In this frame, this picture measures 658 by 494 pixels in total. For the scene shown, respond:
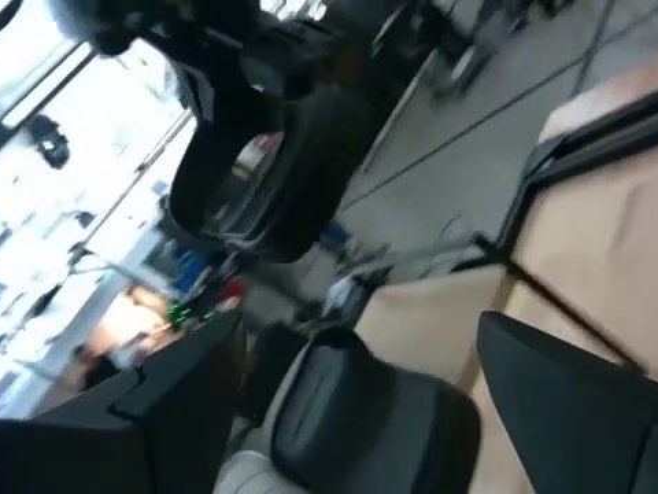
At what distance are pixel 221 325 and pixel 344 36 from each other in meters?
0.171

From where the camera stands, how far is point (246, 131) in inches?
11.22

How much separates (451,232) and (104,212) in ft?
9.593

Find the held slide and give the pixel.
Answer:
(258,154)

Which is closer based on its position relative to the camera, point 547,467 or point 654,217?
point 547,467

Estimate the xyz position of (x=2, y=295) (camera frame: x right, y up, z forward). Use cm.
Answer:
(-262.7, -39.1, 349.8)

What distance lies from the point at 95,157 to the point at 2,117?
1.588 meters

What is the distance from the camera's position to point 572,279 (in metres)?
0.457

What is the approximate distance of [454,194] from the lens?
9.847 feet

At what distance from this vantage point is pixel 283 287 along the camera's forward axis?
3.432m

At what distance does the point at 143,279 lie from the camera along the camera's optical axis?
359.3cm

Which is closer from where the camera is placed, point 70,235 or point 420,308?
point 420,308

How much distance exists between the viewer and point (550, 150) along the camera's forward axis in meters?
0.602

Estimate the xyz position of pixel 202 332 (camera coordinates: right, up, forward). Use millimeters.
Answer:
(-26, -17, 89)

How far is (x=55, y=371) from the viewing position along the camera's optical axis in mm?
3286

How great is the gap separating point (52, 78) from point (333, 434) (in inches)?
110.56

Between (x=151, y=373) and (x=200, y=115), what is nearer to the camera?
(x=151, y=373)

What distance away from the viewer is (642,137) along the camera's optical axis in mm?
472
